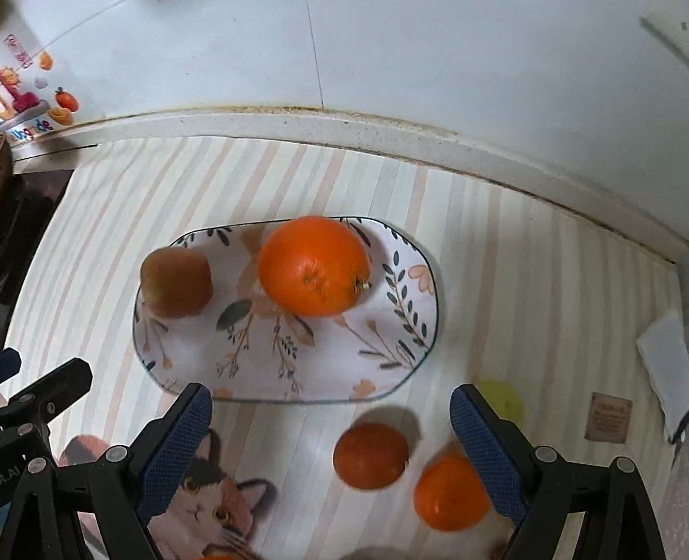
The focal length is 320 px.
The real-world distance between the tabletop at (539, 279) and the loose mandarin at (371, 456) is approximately 23.7 centimeters.
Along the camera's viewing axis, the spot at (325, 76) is 27.4 centimeters out.
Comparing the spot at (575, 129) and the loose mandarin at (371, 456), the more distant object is the spot at (575, 129).
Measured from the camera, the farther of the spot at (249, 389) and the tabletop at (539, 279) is the tabletop at (539, 279).
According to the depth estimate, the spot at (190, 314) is 25.9 centimeters from the camera.
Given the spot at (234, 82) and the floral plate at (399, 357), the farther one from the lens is the spot at (234, 82).
